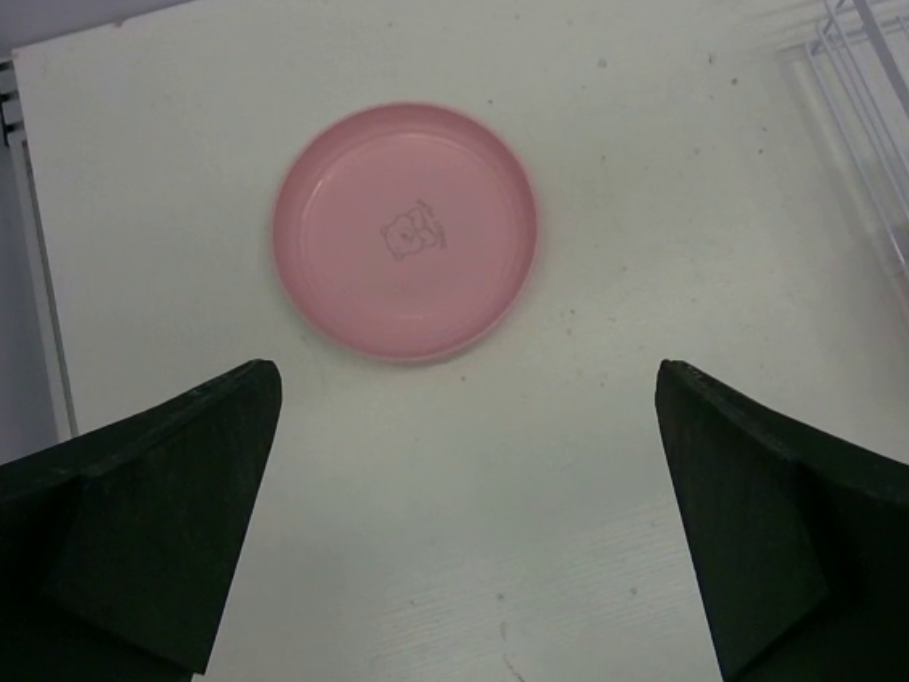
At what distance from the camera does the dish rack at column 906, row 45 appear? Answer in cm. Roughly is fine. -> 51 cm
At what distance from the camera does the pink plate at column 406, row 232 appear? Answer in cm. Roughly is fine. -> 47 cm
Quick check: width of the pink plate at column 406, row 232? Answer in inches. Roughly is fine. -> 8 in
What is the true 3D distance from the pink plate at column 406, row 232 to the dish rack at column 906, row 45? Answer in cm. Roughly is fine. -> 43 cm
